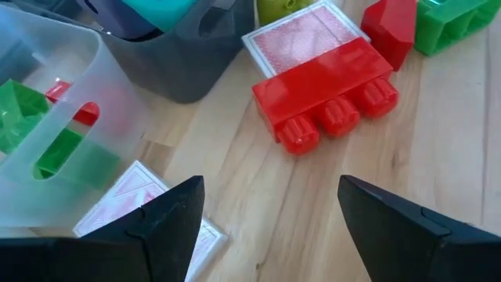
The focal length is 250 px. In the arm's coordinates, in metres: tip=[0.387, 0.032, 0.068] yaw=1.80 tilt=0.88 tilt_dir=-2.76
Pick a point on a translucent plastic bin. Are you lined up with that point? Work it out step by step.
Translucent plastic bin: pixel (71, 117)
Going straight down, the gripper lands at: (287, 224)
Offset right in the picture ≈ -0.126 m
Offset up in the picture ≈ 0.054 m
Picture right, in the arm's axes = (cos(yaw), sin(yaw)) = (cos(1.80), sin(1.80)) = (-0.227, 0.974)
Picture up, in the arm's axes = (-sin(yaw), cos(yaw)) = (-0.974, -0.227)
Move = offset right * picture right + offset up * picture up = -0.126 * (-0.227, 0.974) + 0.054 * (-0.974, -0.227) = (-0.024, -0.135) m
Goal = tip + move = (0.387, 0.032) + (-0.024, -0.135) = (0.363, -0.103) m
Length of the move = sqrt((-0.024)^2 + (-0.135)^2) = 0.137 m
Lined up (within 0.02 m)? 0.137 >= 0.02, so no
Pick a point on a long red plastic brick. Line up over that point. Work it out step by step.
Long red plastic brick: pixel (329, 93)
Going straight down, the gripper lands at: (287, 224)
Offset right in the picture ≈ 0.036 m
Offset up in the picture ≈ 0.081 m
Picture right, in the arm's axes = (cos(yaw), sin(yaw)) = (cos(1.80), sin(1.80)) = (-0.227, 0.974)
Picture up, in the arm's axes = (-sin(yaw), cos(yaw)) = (-0.974, -0.227)
Move = offset right * picture right + offset up * picture up = 0.036 * (-0.227, 0.974) + 0.081 * (-0.974, -0.227) = (-0.087, 0.017) m
Goal = tip + move = (0.387, 0.032) + (-0.087, 0.017) = (0.300, 0.049) m
Length of the move = sqrt((-0.087)^2 + 0.017^2) = 0.089 m
Lined up already (within 0.02 m)? 0.089 >= 0.02, so no
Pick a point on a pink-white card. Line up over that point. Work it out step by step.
Pink-white card: pixel (301, 35)
Going straight down, the gripper lands at: (287, 224)
Offset right in the picture ≈ 0.025 m
Offset up in the picture ≈ 0.154 m
Picture right, in the arm's axes = (cos(yaw), sin(yaw)) = (cos(1.80), sin(1.80)) = (-0.227, 0.974)
Picture up, in the arm's axes = (-sin(yaw), cos(yaw)) = (-0.974, -0.227)
Move = offset right * picture right + offset up * picture up = 0.025 * (-0.227, 0.974) + 0.154 * (-0.974, -0.227) = (-0.156, -0.011) m
Goal = tip + move = (0.387, 0.032) + (-0.156, -0.011) = (0.231, 0.021) m
Length of the move = sqrt((-0.156)^2 + (-0.011)^2) = 0.156 m
Lined up already (within 0.02 m)? 0.156 >= 0.02, so no
